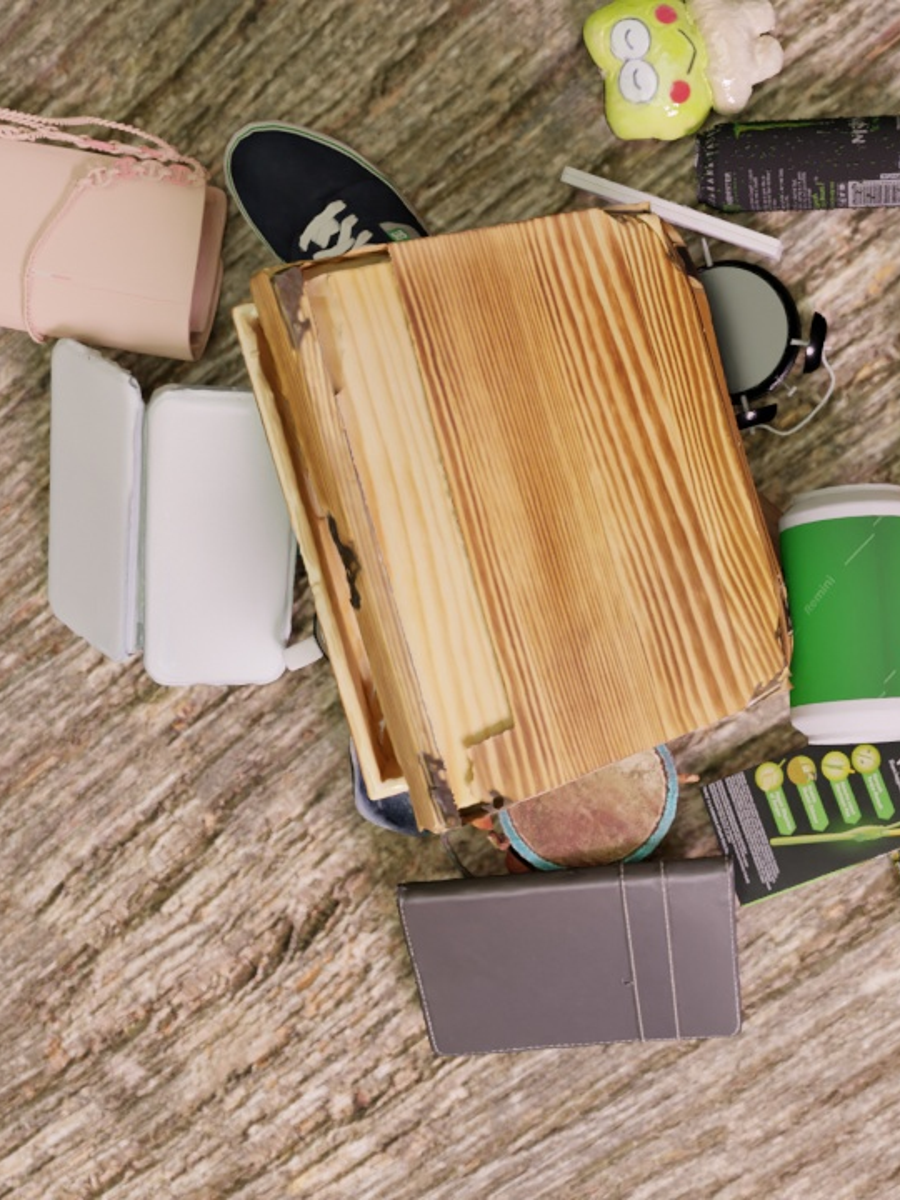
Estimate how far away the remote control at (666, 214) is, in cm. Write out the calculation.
Edge pixels: (562, 172), (782, 253)
Real span parallel to the image plane ≈ 14.2 cm
Span in pixels = √((782 − 562)² + (253 − 172)²) = 234 px
Focal length ≈ 1530 px
Distance from the camera = focal length × real span / span in pixels = 1530 × 14.2 / 234 = 92.8 cm
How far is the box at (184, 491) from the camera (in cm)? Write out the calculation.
Edge pixels: (184, 388), (184, 686)
Real span parallel to the image plane ≈ 18.8 cm
Span in pixels = 686 − 388 = 298 px
Distance from the camera = focal length × real span / span in pixels = 1530 × 18.8 / 298 = 96.5 cm
